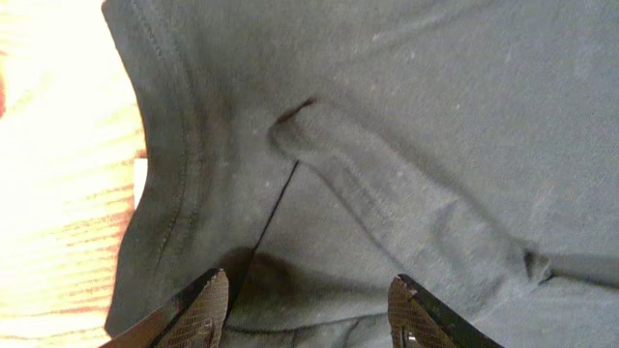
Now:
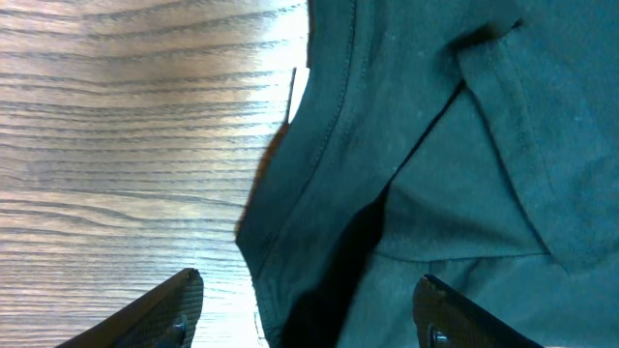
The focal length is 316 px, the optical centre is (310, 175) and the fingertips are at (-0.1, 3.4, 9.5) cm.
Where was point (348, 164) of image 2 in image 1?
[199, 241]
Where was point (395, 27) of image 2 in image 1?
[216, 115]
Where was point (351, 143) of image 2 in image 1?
[199, 221]
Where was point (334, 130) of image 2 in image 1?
[180, 210]
